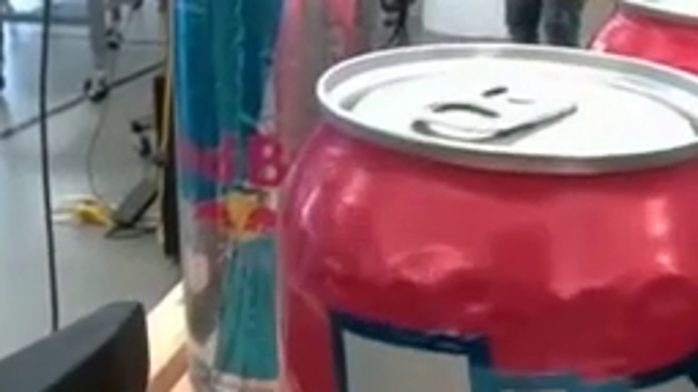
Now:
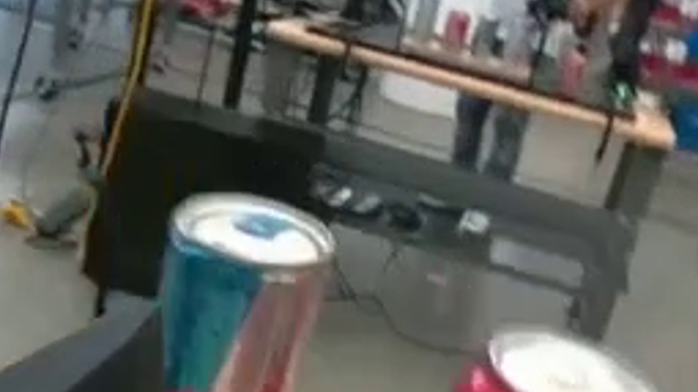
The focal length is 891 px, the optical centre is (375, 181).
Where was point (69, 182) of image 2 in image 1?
[135, 171]
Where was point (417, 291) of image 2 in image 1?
hidden
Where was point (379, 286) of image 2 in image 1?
hidden
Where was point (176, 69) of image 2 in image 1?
hidden
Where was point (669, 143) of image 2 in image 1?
out of view
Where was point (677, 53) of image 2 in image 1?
out of view
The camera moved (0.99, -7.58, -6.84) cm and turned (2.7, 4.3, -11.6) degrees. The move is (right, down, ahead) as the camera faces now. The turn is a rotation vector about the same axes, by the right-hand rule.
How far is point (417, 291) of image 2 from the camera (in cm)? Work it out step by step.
In image 1: hidden, so can't triangulate
Estimated depth ≈ 315.1 cm
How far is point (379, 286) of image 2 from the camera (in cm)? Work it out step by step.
In image 1: hidden, so can't triangulate
Estimated depth ≈ 310.8 cm
